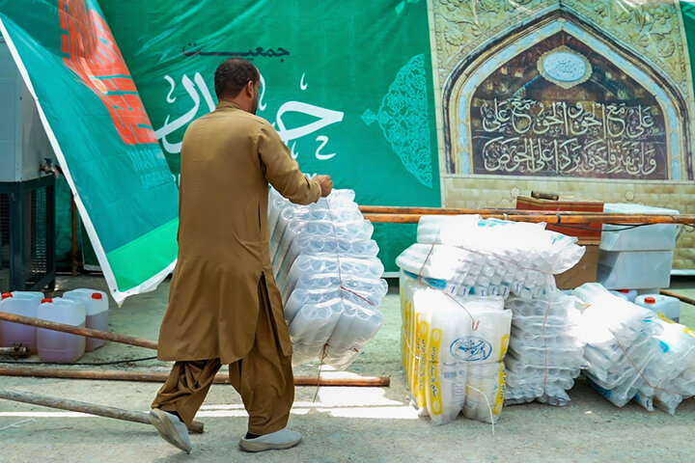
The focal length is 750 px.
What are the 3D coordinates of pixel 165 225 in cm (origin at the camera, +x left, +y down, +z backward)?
(128, -4, -525)

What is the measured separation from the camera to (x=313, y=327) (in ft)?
9.66

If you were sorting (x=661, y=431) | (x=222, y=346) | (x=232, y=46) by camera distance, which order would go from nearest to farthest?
(x=222, y=346) → (x=661, y=431) → (x=232, y=46)

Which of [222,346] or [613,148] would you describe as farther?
[613,148]

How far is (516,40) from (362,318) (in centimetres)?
476

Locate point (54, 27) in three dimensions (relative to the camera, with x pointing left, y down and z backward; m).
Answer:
(1.87, -1.30, -4.77)

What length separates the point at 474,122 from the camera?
6844mm

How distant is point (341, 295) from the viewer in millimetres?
3025

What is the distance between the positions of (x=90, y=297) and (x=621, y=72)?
522 centimetres

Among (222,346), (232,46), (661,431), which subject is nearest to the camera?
(222,346)

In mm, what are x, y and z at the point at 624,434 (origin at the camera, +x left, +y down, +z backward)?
(-1217, 894, -3289)

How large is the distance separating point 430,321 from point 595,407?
3.26 ft

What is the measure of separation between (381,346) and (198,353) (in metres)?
2.06

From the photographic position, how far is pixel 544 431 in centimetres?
329

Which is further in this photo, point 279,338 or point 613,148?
point 613,148

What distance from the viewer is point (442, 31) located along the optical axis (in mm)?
6852

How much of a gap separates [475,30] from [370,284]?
4.48 m

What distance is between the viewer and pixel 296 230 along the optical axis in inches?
129

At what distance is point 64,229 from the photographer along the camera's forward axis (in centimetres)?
650

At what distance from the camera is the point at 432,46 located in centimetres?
683

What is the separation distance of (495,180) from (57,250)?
3.94 metres

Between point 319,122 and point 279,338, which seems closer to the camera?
point 279,338

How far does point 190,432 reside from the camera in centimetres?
314
